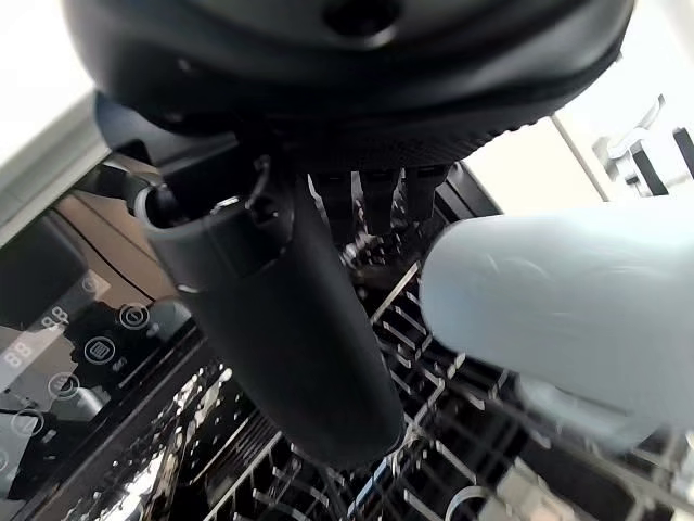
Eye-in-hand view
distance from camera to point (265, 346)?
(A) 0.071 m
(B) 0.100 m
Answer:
(A) 0.071 m
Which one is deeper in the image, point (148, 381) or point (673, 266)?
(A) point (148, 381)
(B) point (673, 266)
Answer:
(A) point (148, 381)
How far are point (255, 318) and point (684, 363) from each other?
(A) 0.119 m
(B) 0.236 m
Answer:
(A) 0.119 m
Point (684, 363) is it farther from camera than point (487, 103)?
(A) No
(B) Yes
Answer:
(B) Yes
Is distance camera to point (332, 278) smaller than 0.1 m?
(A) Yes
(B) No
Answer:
(A) Yes
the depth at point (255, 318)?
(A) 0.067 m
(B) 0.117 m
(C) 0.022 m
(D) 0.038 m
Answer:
(A) 0.067 m
